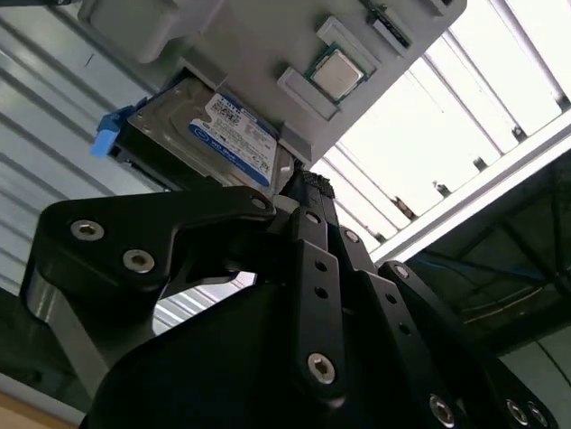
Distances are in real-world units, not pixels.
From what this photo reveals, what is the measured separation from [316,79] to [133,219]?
0.240 meters

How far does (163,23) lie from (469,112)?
0.265 m

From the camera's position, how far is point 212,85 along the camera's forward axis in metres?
0.263

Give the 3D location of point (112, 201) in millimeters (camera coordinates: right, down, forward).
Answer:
(-40, -3, 83)

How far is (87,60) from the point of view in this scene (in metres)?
0.299

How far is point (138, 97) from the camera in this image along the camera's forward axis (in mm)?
315

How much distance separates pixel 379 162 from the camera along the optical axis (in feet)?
1.110

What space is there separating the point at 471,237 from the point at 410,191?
111.2 centimetres

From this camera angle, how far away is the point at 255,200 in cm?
11.4

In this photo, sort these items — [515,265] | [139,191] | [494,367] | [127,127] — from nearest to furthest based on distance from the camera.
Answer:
[494,367], [127,127], [139,191], [515,265]

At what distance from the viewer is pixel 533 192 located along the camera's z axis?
1220 mm

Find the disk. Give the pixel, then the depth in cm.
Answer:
[225, 133], 22.9 cm

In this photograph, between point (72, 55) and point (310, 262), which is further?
point (72, 55)

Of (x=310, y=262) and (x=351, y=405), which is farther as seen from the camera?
(x=310, y=262)

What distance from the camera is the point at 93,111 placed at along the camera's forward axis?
32.2cm

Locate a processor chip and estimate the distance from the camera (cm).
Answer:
[334,73], 28.1 cm

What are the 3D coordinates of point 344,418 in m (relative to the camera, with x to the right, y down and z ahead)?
(0.010, 0.036, 0.063)

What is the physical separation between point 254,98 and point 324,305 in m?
0.253

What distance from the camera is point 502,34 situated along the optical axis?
0.912ft
